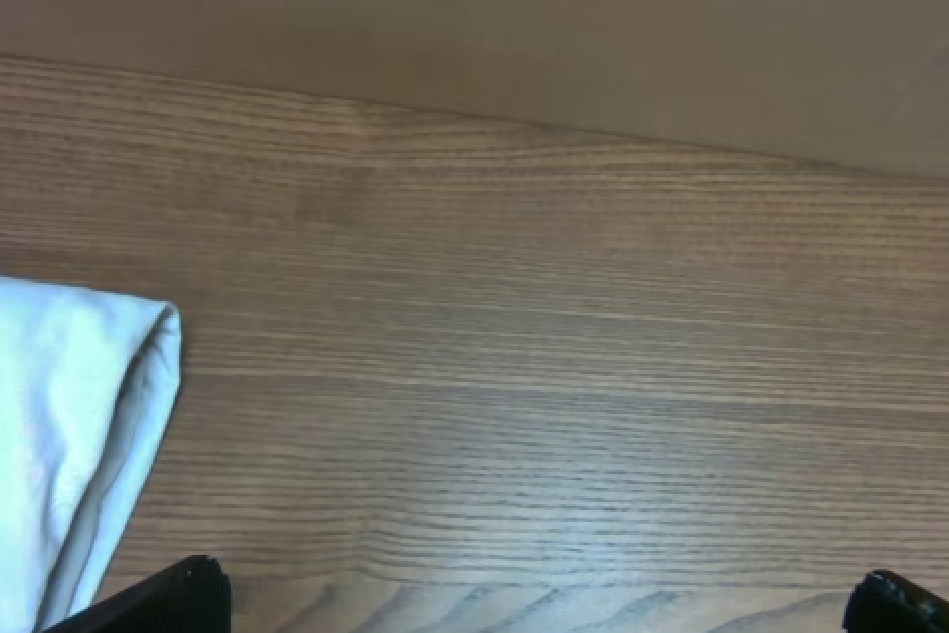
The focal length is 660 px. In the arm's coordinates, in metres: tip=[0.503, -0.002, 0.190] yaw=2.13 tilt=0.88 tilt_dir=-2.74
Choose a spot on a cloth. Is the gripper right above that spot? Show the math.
Cloth: at (39, 364)
Spot straight below the gripper: (453, 628)
Error right in the image ≈ -0.157 m
Error up in the image ≈ 0.083 m
Image right, in the arm's axes = (cos(yaw), sin(yaw)) = (cos(2.13), sin(2.13)) = (-0.531, 0.848)
Image up, in the arm's axes = (-sin(yaw), cos(yaw)) = (-0.848, -0.531)
Move = error right × image right + error up × image up = -0.157 × (-0.531, 0.848) + 0.083 × (-0.848, -0.531) = (0.013, -0.177) m
Goal = tip + move = (0.503, -0.002) + (0.013, -0.177) = (0.516, -0.179) m
Distance to move = √(0.013² + (-0.177)²) = 0.177 m
Lined up (within 0.02 m)? 0.177 ≥ 0.02, so no
